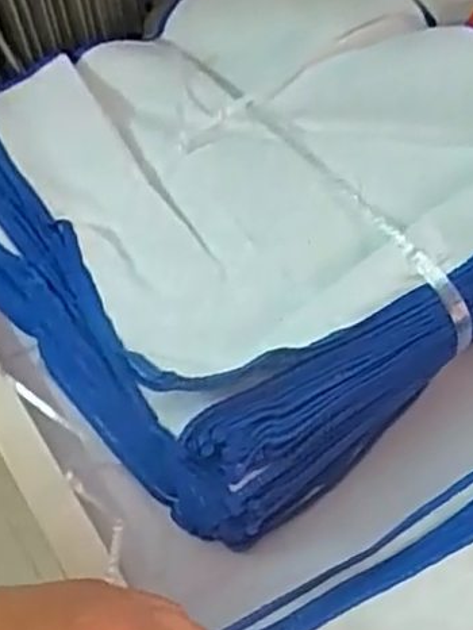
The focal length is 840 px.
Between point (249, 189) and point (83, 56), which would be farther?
point (83, 56)

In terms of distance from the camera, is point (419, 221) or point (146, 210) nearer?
point (419, 221)

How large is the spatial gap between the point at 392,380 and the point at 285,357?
5.9 centimetres

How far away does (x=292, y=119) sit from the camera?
1.621 feet

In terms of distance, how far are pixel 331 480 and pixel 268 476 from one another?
1.94 inches

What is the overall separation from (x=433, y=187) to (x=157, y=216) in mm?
151

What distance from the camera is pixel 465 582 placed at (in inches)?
13.92

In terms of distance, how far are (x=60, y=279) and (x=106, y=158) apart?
0.261 ft

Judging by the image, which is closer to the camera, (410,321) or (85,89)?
(410,321)

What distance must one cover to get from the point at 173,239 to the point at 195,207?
25 millimetres

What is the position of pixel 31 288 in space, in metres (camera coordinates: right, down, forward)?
(-0.116, -0.014, 0.482)

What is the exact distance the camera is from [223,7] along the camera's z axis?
1.792 ft

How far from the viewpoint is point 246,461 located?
0.38 m

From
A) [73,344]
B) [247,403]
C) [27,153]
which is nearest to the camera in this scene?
[247,403]

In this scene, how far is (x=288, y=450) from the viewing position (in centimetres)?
38.6

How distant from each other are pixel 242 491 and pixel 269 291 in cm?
10.7

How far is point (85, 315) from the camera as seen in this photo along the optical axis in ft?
1.49

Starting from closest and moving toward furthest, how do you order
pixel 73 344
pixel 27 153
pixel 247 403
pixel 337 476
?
pixel 247 403 → pixel 337 476 → pixel 73 344 → pixel 27 153

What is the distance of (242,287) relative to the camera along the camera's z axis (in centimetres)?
43.9

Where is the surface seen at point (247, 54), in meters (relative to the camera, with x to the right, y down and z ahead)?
(0.007, -0.154, 0.527)

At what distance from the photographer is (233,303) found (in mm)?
434

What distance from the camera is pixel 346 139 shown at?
0.48 metres

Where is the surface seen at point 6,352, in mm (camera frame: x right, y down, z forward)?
(-136, 23, 499)
